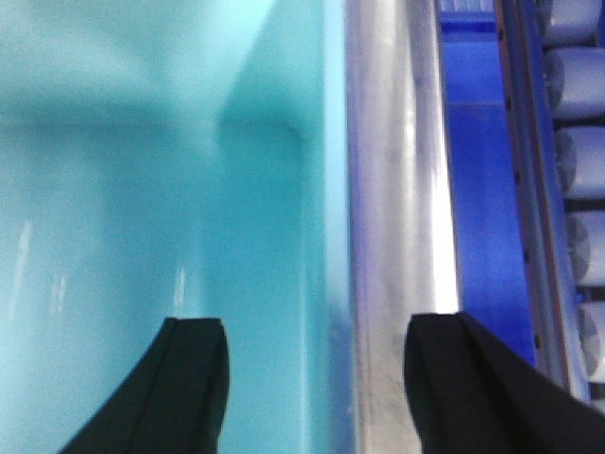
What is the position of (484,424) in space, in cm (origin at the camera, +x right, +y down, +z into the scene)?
(2.8, 3.1, 8.3)

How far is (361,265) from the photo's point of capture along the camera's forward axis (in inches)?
8.27

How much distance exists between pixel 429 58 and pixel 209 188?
0.113 metres

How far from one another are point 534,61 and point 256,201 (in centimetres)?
13.5

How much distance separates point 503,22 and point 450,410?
0.710ft

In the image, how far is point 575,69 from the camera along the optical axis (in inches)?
8.40

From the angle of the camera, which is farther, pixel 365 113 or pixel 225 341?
pixel 365 113

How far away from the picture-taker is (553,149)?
8.53 inches

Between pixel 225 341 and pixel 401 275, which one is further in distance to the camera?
pixel 401 275

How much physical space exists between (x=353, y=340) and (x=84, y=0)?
163mm

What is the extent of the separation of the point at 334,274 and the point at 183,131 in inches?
4.63

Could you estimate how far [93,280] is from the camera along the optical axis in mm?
205

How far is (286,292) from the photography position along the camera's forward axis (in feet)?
0.721

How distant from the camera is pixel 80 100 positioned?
0.224m

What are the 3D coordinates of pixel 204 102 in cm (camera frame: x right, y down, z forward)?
(-4.2, -5.3, 22.4)

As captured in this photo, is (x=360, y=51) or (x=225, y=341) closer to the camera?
(x=225, y=341)

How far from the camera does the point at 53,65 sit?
22.1cm

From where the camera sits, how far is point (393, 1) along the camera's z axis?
241 millimetres

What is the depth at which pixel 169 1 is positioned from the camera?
0.643ft

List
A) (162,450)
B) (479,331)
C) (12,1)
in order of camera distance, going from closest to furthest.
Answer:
1. (162,450)
2. (479,331)
3. (12,1)

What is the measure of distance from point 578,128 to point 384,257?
0.310 ft

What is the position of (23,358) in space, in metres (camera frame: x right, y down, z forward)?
(-0.103, 0.048, 0.200)

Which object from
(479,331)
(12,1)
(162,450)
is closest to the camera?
(162,450)
